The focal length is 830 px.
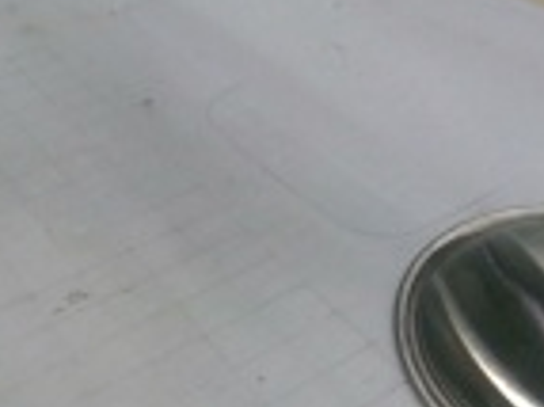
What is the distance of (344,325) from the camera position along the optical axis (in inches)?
12.51

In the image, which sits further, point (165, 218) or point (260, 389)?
point (165, 218)

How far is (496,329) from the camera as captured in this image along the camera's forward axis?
1.021ft

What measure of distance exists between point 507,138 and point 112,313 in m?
0.210

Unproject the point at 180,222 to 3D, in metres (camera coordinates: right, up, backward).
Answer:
(-0.041, -0.008, -0.365)

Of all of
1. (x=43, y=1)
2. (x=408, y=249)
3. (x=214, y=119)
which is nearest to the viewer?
(x=408, y=249)

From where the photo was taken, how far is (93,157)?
1.322 feet

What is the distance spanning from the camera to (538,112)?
43.0cm

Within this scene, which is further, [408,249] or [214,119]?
[214,119]

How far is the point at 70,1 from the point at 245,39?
0.135m

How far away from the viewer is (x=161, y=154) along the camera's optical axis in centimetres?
40.6

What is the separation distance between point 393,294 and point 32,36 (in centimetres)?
30.1

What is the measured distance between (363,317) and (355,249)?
0.127 ft

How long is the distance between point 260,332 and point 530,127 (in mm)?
187

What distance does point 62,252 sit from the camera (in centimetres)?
35.0

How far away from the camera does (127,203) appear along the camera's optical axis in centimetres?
37.6

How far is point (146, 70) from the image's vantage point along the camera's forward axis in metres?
0.469

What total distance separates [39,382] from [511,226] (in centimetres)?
20.0

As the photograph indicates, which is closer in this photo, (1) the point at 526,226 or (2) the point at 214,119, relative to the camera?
(1) the point at 526,226

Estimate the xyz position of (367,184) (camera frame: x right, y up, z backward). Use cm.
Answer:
(4.1, 0.9, -38.5)

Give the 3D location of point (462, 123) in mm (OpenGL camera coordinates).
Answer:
(92, 40, -423)

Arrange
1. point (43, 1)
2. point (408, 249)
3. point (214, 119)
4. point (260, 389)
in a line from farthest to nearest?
point (43, 1) → point (214, 119) → point (408, 249) → point (260, 389)

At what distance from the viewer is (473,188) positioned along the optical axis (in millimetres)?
383
